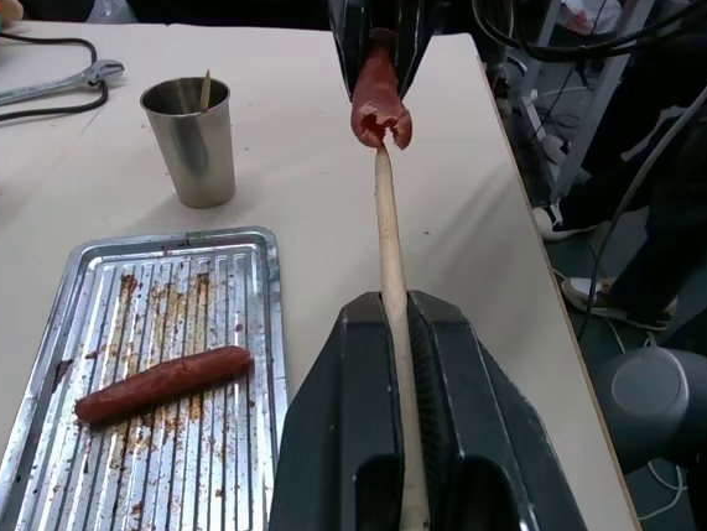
**Question:** depth of the spot at [227, 324]
Answer in a sentence.
**Answer:** The spot at [227, 324] has a depth from the camera of 29.7 cm.

**Question:** Estimate how far from the lens the spot at [97, 493] is. Answer in a sentence.
**Answer:** The spot at [97, 493] sits 22.2 cm from the camera.

**Question:** For the spot at [706, 392] and the spot at [108, 451], how much farther from the camera is the first? Answer in a sentence.
**Answer:** The front-to-back separation from the spot at [108, 451] back to the spot at [706, 392] is 13.2 cm.

